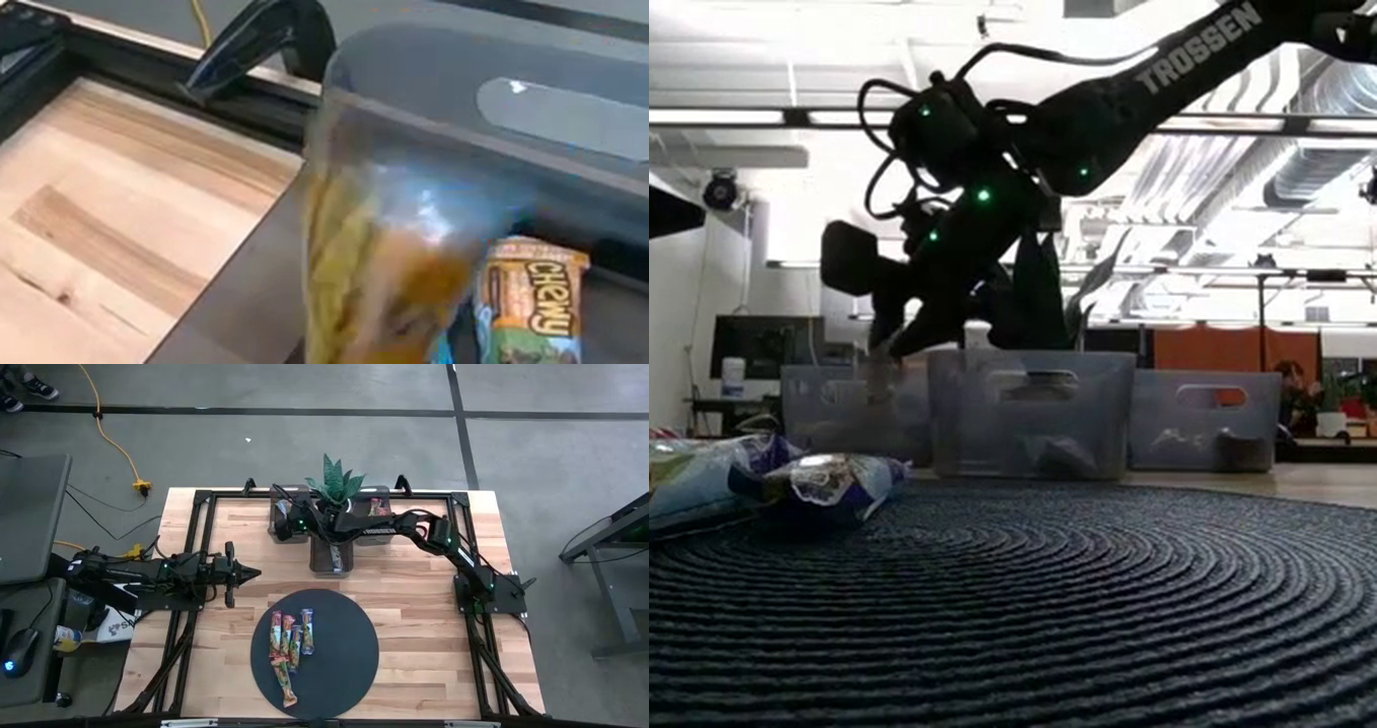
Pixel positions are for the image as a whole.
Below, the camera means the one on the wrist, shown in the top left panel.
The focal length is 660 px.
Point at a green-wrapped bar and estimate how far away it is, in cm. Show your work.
Position in the image: (534, 352)
Endpoints: (480, 337), (577, 345)
Size in pixels = sqrt((577 - 480)**2 + (345 - 337)**2) = 97 px
Real size ~ 2.7 cm
Distance = focal length * real size / size in pixels = 660 * 2.7 / 97 = 18.4 cm
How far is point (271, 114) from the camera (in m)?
0.29
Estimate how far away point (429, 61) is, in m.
0.21
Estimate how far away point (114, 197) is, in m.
0.31
